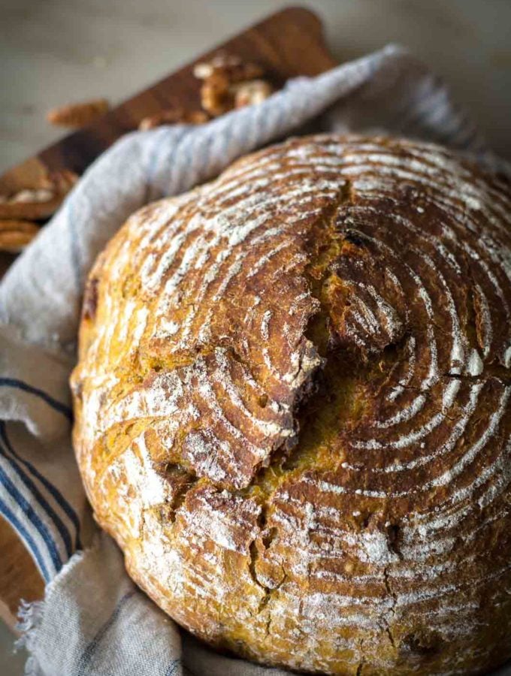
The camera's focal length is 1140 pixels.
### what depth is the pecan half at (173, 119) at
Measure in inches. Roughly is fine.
19 inches

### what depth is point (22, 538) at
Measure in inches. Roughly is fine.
16 inches

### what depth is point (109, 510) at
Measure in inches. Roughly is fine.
16 inches

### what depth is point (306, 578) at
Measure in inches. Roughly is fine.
15 inches

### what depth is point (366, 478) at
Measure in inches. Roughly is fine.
15 inches

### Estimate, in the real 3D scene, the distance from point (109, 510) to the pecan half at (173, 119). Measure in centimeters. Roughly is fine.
18 centimeters

